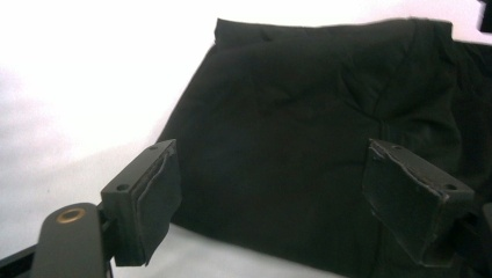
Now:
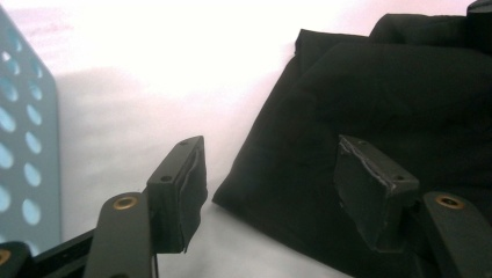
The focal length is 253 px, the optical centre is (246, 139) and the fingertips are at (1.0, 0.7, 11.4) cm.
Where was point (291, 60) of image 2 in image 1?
[212, 49]
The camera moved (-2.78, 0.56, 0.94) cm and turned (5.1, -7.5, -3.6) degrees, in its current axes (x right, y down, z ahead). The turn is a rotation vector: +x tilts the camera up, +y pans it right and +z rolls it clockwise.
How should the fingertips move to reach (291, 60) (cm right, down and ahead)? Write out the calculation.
Match in image 1: (212, 49)
Lens distortion: small
Without the rotation = (212, 49) rotated by (-5.1, 7.5, 3.6) degrees = (251, 73)
Disparity in x = 251 - 291 = -40 px
Pixels from centre = 251 - 246 = 5 px
Depth = (focal length × move right - pixels from centre × move ahead) / disparity = (253 × (-2.78) - 5 × 0.94) / (-40) = (-703.34 - 4.7) / (-40) = -708.04 / (-40) = 17.7 cm
Right of the camera = (x - centre x) × depth / focal length = (291 - 246) × 17.7 / 253 = 3.1 cm
Down from the camera = (y - centre y) × depth / focal length = (60 - 139) × 17.7 / 253 = -5.5 cm
Offset = (right, down, depth) - fingertips = (3.1, -5.5, 17.7) - (1.0, 0.7, 11.4) = (2.1, -6.2, 6.3) cm
Would closing now pinch that exact spot? no
